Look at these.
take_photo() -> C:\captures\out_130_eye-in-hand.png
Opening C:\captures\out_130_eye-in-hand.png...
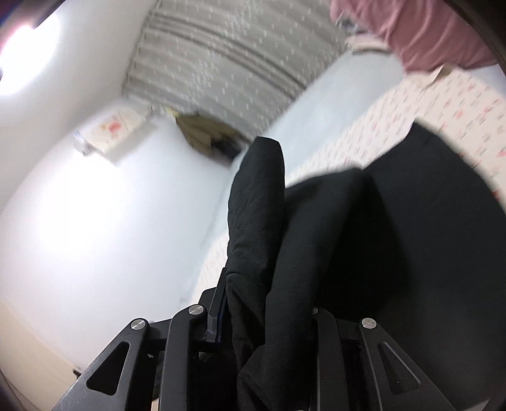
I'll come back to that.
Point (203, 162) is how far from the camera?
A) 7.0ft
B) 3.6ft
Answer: A
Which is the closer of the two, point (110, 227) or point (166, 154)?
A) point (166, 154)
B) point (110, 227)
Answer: B
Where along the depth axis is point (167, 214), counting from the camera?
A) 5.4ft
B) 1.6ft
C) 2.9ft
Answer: A
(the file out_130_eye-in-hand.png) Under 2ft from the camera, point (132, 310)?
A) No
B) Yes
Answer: A
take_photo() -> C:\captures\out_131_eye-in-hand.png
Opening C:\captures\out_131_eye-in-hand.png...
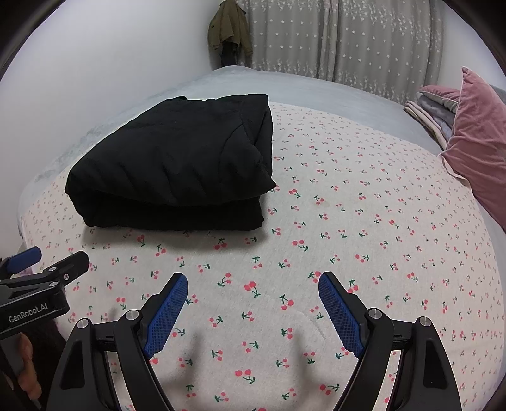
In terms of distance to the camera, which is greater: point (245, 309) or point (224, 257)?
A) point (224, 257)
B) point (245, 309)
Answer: A
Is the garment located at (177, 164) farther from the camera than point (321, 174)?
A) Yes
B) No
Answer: B
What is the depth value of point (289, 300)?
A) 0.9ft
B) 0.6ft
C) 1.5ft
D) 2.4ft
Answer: B
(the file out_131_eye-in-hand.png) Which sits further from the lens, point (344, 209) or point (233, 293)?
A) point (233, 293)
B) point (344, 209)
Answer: B
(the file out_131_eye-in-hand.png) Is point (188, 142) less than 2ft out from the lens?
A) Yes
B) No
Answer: A
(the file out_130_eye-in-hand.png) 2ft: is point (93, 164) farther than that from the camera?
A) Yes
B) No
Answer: A
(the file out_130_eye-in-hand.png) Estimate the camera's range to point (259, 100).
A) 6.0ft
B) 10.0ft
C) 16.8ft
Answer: A
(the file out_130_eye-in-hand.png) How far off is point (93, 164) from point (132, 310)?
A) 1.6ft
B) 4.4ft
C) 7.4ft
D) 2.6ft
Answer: B
